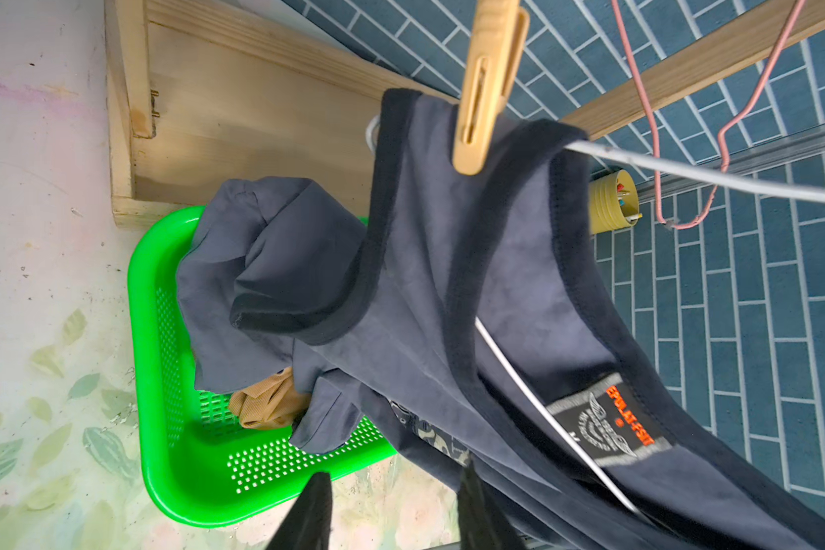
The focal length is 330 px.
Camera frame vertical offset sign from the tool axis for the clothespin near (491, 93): Up.
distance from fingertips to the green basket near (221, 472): 0.318 m.
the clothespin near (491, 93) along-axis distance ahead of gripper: 0.070 m.
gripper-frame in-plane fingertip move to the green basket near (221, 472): Left by 0.172 m; down by 0.216 m.
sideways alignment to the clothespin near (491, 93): Right by 0.034 m.
